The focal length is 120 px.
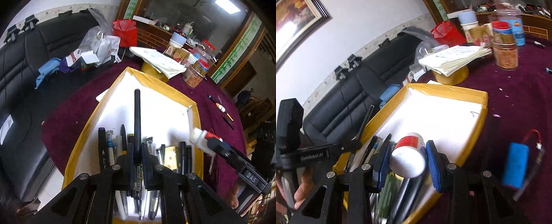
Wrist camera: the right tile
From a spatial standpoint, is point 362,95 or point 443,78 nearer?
point 443,78

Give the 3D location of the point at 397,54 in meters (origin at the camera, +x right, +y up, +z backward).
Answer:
(-0.169, 0.597, -1.142)

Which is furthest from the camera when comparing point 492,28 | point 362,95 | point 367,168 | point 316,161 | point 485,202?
point 362,95

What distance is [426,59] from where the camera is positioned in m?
0.393

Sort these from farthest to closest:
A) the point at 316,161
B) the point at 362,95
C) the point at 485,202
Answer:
the point at 362,95
the point at 316,161
the point at 485,202

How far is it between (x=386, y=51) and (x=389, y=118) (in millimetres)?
1043

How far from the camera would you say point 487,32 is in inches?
10.62

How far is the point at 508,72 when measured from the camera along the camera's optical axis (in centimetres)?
24.7

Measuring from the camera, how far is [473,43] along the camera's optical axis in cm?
33.4

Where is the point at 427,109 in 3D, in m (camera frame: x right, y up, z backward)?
(0.033, 0.006, -0.287)

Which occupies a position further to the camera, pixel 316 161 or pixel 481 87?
pixel 481 87

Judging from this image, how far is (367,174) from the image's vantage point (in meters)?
0.073

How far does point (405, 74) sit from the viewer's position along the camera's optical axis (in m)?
1.150

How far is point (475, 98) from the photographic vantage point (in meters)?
0.221

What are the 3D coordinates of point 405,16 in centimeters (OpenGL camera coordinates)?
(-9.4, 126.9, -122.9)

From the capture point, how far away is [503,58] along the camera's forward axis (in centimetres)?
24.0

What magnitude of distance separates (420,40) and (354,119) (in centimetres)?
107.9

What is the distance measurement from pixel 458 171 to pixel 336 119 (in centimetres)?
117.4

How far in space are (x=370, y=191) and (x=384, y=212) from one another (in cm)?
12.0

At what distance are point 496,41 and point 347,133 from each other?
1209 mm

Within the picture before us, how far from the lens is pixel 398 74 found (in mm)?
1143

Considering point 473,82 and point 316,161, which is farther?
point 473,82

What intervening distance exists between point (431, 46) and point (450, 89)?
102.6 centimetres
